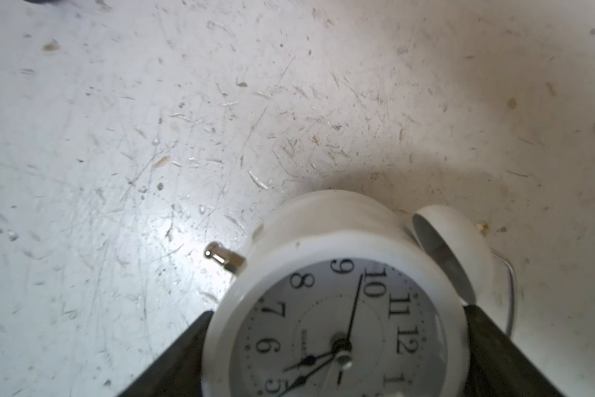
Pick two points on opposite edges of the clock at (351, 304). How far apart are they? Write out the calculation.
Real span: about 7.2 cm
Edges: (219, 304), (464, 304)
Apparent span = 464 - 219 = 245 px
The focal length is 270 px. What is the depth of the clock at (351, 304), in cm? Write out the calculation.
Distance from the camera = focal length * real span / apparent span = 270 * 7.2 / 245 = 7.9 cm
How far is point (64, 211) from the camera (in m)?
0.138
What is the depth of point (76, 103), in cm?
13.8
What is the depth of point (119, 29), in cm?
13.9
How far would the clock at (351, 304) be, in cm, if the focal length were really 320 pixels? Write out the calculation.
Distance from the camera = focal length * real span / apparent span = 320 * 7.2 / 245 = 9.4 cm
